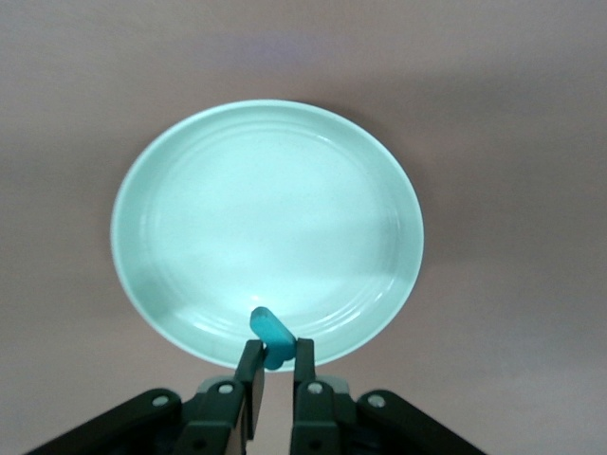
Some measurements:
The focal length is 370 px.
Q1. For this photo, is the spot at pixel (90, 245) or the spot at pixel (586, 39) closer to the camera?
a. the spot at pixel (90, 245)
b. the spot at pixel (586, 39)
A1. b. the spot at pixel (586, 39)

Q2. For this photo, is the spot at pixel (223, 164) or the spot at pixel (349, 327) closer to the camera?
a. the spot at pixel (223, 164)
b. the spot at pixel (349, 327)
A2. a. the spot at pixel (223, 164)

Q3. For this photo, is the spot at pixel (331, 264) or the spot at pixel (45, 426) closer to the camera?
a. the spot at pixel (331, 264)
b. the spot at pixel (45, 426)
A3. a. the spot at pixel (331, 264)

Q4. Tell me how far into the scene the spot at pixel (467, 329) sits, measured from the camera.
a. 17.1 centimeters
b. 9.5 centimeters
c. 30.5 centimeters
d. 54.5 centimeters
A4. c. 30.5 centimeters

